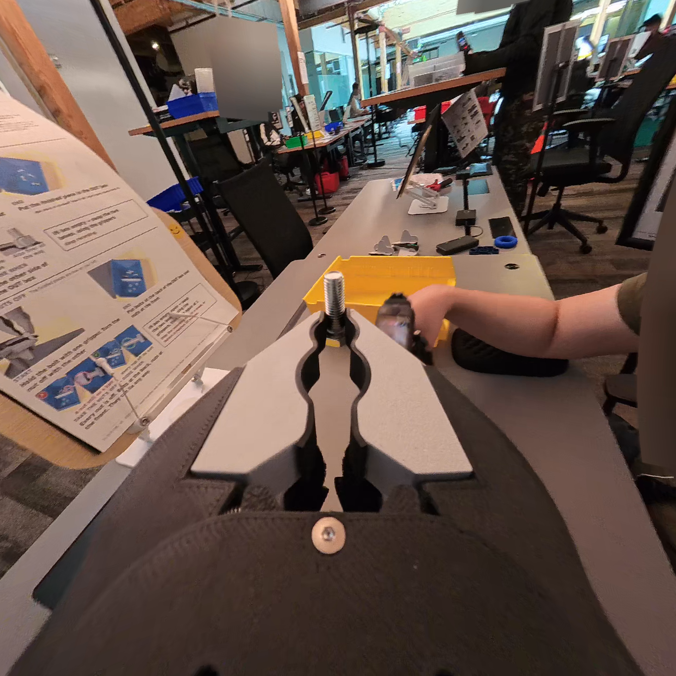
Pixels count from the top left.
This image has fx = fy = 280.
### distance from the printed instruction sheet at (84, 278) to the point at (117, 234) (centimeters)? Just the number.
8.0

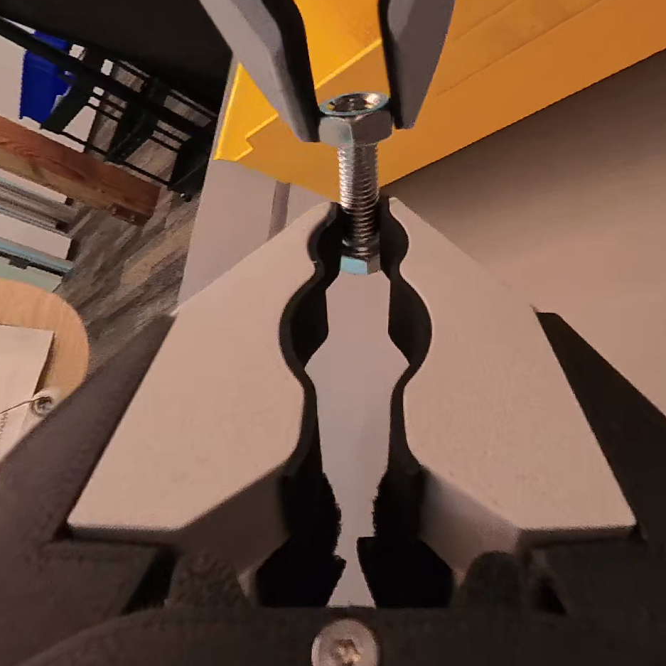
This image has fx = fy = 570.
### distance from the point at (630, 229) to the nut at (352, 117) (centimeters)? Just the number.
17.9

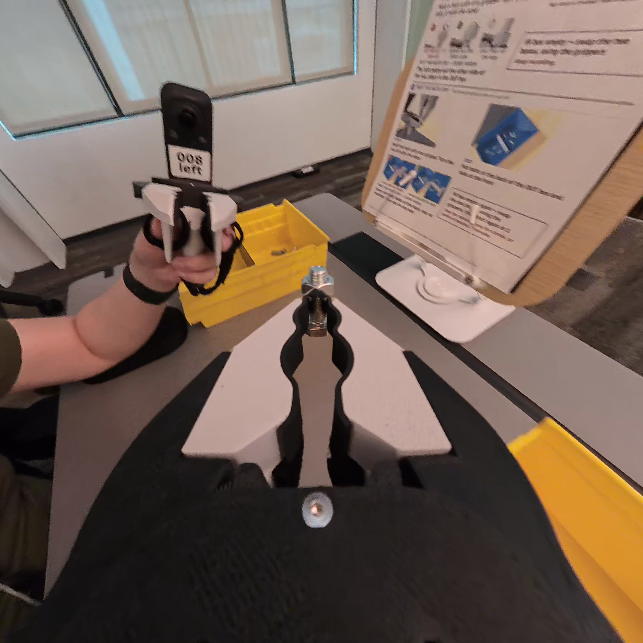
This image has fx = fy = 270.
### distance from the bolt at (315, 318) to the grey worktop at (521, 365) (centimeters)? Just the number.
41.4

